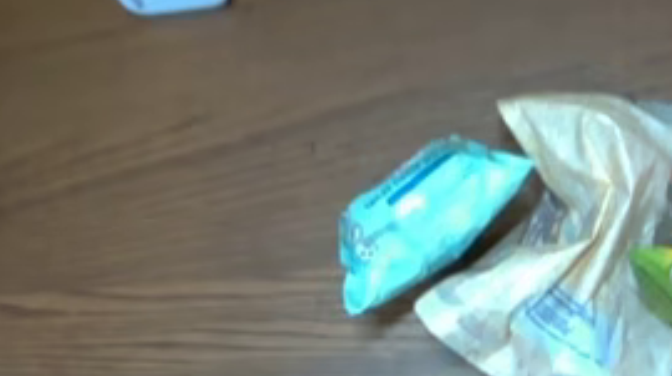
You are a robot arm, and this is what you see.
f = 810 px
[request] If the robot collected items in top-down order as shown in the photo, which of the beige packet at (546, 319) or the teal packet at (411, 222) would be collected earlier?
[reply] the teal packet
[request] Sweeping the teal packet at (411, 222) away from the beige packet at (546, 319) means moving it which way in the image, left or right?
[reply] left
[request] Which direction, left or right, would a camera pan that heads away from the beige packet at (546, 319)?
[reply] left
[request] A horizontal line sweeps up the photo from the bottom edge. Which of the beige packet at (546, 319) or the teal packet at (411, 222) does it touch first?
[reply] the beige packet
